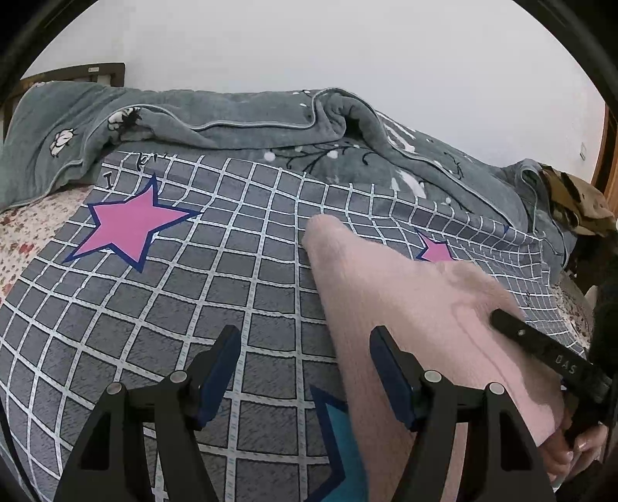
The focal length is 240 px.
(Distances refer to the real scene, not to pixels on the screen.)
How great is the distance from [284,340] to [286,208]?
0.758 ft

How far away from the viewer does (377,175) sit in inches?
15.27

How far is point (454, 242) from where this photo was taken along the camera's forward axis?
1.342ft

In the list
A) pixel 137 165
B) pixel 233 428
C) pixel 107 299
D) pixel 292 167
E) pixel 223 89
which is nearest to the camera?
pixel 233 428

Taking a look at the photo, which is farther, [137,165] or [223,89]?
[223,89]

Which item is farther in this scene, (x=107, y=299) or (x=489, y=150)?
(x=489, y=150)

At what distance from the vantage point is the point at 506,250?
0.433m

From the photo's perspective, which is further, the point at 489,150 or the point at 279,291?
the point at 489,150

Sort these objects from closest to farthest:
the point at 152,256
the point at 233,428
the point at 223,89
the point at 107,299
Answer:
the point at 233,428 < the point at 107,299 < the point at 152,256 < the point at 223,89

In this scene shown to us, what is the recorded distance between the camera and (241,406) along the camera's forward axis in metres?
0.127

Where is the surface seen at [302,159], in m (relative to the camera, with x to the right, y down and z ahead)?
(-0.005, -0.188, 0.379)

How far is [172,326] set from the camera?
0.517 feet

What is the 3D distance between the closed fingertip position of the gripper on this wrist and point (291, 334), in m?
0.055

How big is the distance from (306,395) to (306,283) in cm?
11.7

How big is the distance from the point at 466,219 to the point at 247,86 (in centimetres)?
75.1

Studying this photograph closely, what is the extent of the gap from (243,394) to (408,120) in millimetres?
859

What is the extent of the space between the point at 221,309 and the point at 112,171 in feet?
1.000

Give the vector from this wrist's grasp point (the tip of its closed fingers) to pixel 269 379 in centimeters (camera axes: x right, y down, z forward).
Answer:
(-2.4, 4.0, 1.7)

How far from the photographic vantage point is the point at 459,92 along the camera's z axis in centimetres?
53.1

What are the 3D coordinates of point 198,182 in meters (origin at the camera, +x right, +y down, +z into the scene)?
(-0.158, -0.128, 0.311)

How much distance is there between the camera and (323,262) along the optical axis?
225 millimetres

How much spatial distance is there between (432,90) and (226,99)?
66.9 centimetres

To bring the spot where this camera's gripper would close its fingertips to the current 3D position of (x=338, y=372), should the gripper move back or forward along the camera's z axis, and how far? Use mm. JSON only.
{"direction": "forward", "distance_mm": 32}

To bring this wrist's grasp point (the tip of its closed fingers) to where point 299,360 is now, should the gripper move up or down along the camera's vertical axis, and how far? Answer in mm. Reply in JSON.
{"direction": "down", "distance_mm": 33}

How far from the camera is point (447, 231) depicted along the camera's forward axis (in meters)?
0.417

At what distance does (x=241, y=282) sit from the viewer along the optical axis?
8.46 inches

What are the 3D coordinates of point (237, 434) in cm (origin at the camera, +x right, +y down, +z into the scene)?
(-4.0, 9.8, 11.2)
